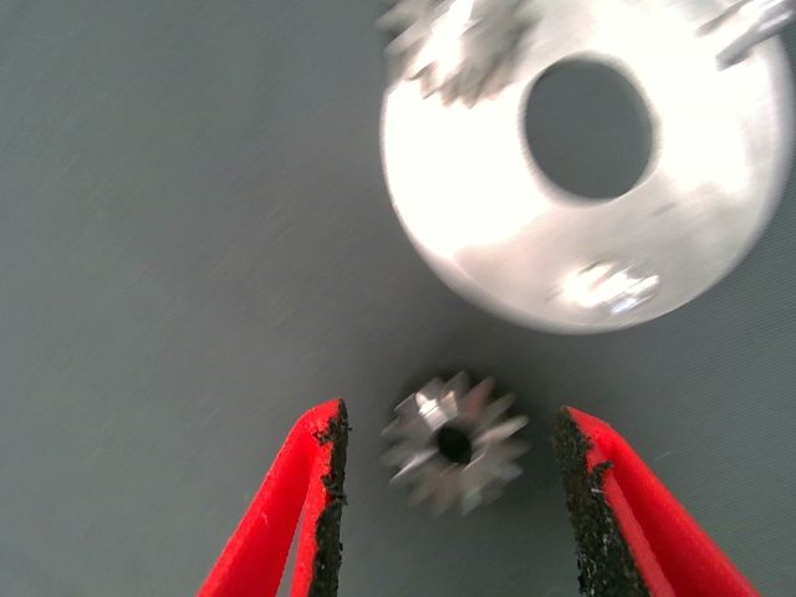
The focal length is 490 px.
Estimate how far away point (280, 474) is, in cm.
7.5
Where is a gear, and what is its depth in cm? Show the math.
Location: (454, 450)
Edge pixels: (402, 483), (510, 406)
Size in the image = √((510 - 402)² + (483 - 406)²) = 133 px
True size ≈ 4.7 cm
Distance = focal length · true size / size in the image = 490 · 4.7 / 133 = 17.3 cm
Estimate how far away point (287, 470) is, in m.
0.08
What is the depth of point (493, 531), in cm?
17.2
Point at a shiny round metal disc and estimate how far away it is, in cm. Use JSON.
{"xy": [551, 260], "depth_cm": 16.6}
